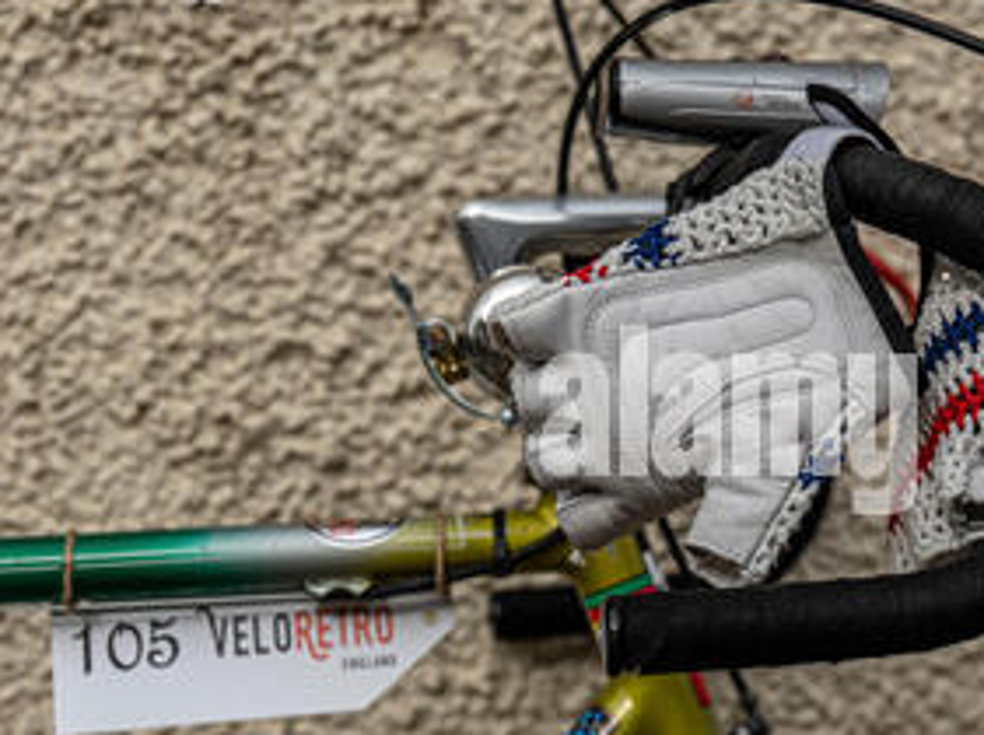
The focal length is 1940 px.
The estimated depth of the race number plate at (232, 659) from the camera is 0.629 metres.
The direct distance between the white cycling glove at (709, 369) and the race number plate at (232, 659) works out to 0.225 metres.
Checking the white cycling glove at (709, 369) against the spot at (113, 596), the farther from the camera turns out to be the spot at (113, 596).
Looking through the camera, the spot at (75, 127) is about 0.786 metres away.
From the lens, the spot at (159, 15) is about 0.787 metres away.
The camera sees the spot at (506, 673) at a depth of 0.831 metres.
